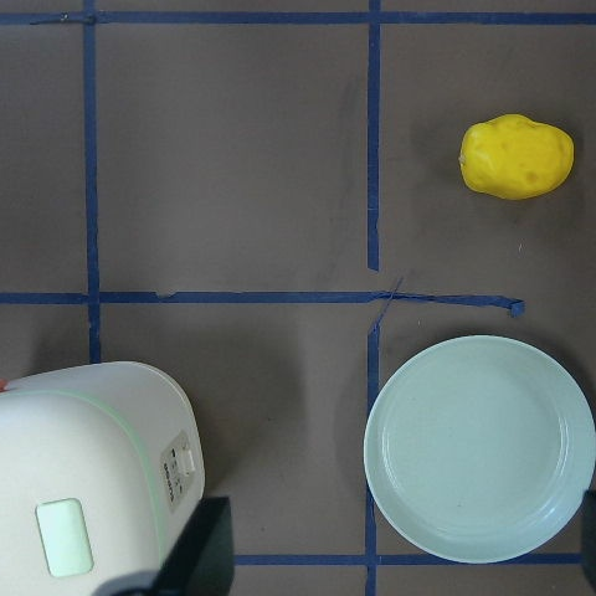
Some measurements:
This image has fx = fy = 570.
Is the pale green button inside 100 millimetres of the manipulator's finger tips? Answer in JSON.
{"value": false}
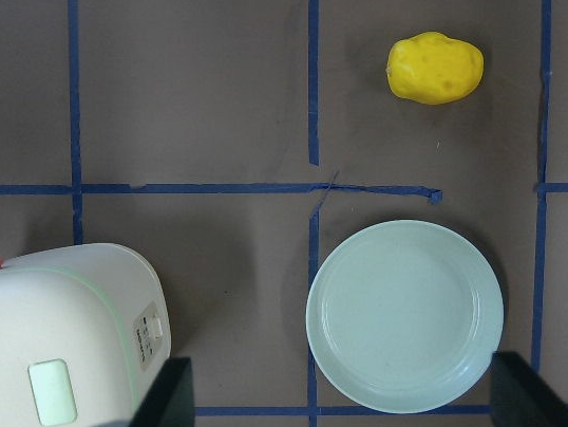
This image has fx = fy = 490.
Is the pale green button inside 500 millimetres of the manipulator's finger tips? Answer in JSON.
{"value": true}
